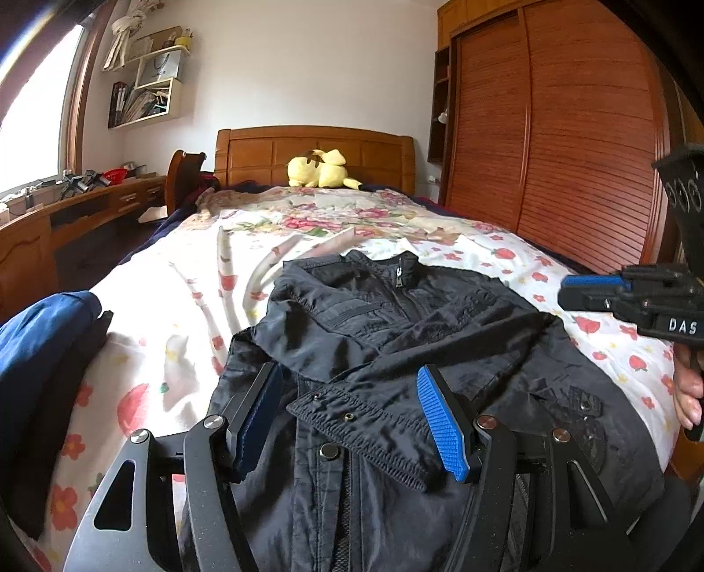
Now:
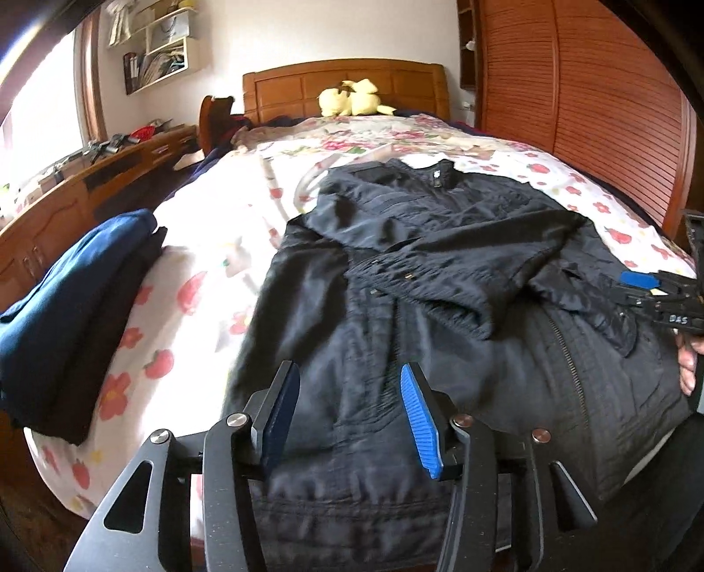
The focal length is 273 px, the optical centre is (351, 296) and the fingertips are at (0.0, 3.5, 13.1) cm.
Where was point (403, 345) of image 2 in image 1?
[352, 521]
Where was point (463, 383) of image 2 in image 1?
[415, 557]
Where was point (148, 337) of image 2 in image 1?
[90, 452]
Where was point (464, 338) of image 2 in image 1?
[418, 503]
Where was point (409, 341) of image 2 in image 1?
[359, 517]
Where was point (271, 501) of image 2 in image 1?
out of view
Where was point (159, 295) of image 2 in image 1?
[99, 401]
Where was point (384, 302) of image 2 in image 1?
[333, 468]
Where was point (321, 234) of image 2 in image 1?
[269, 355]
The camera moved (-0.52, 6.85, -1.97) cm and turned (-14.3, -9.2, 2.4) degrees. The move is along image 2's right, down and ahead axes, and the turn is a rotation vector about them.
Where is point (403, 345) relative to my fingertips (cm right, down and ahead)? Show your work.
Match in image 1: (352, 521)
Lens distortion: too large to triangulate
Depth ≈ 16.6 cm
Right of the camera = (x − centre x) × depth ÷ focal length = (403 − 351) × 16.6 ÷ 273 = 3.2 cm
Down from the camera = (y − centre y) × depth ÷ focal length = (345 − 296) × 16.6 ÷ 273 = 3.0 cm
From the fingertips = (right, down, depth) − fingertips = (3.2, 3.0, 16.6) − (0.0, 3.5, 13.1) = (3.2, -0.5, 3.5) cm
Would closing now pinch that exact spot? no
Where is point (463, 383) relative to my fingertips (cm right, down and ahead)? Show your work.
Match in image 1: (415, 557)
Lens distortion: too large to triangulate
Depth ≈ 14.2 cm
Right of the camera ≈ 6.4 cm
Down from the camera ≈ 5.0 cm
From the fingertips = (right, down, depth) − fingertips = (6.4, 5.0, 14.2) − (0.0, 3.5, 13.1) = (6.4, 1.5, 1.1) cm
Would closing now pinch that exact spot? no
